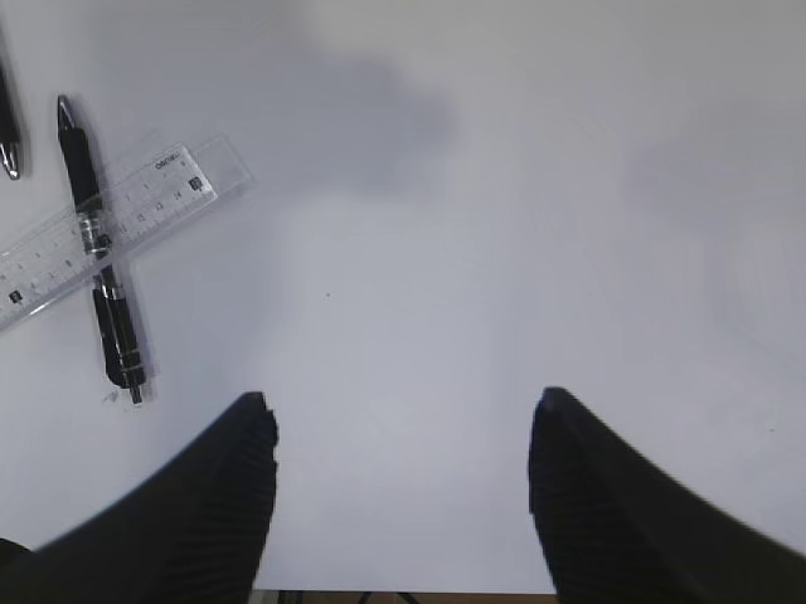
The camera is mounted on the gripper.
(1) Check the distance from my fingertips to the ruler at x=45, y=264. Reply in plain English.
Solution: The Euclidean distance from the gripper fingertips to the ruler at x=45, y=264 is 0.238 m.
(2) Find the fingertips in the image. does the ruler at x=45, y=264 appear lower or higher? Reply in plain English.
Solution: In the image, the ruler at x=45, y=264 appears higher than the fingertips.
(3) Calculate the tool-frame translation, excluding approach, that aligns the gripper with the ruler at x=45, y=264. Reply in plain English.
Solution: To line the gripper up with the ruler at x=45, y=264 in its own frame, it should move 0.161 m to the left and 0.041 m down.
